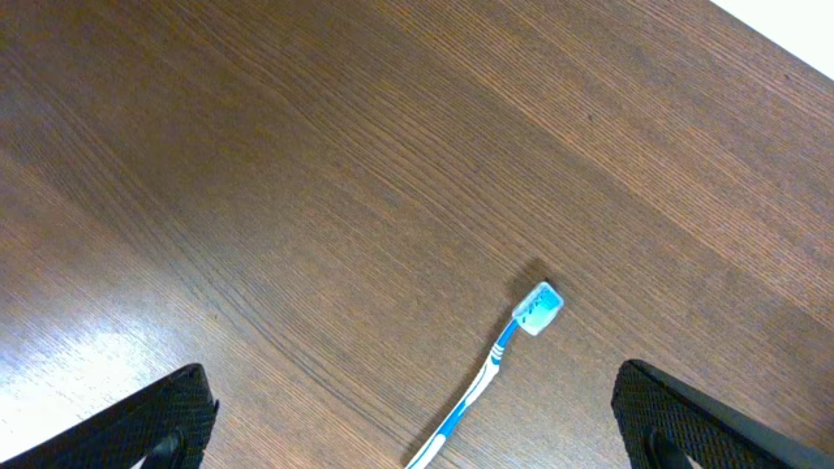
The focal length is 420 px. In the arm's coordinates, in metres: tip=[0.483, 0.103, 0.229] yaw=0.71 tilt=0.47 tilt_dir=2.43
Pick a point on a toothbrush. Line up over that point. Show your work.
Toothbrush: at (537, 310)
Spot straight below the gripper: (438, 282)
Offset right in the image ≈ 0.075 m
Offset up in the image ≈ -0.018 m
Image right, in the arm's axes = (cos(yaw), sin(yaw)) = (cos(0.71), sin(0.71)) = (0.758, 0.652)
Image up, in the arm's axes = (-sin(yaw), cos(yaw)) = (-0.652, 0.758)
Move = offset right · image right + offset up · image up = 0.075 · (0.758, 0.652) + (-0.018) · (-0.652, 0.758) = (0.069, 0.035) m
Target = tip + move = (0.483, 0.103) + (0.069, 0.035) = (0.552, 0.138) m
Distance to move = √(0.069² + 0.035²) = 0.077 m
Lined up before the move (within 0.02 m)? 0.077 ≥ 0.02, so no
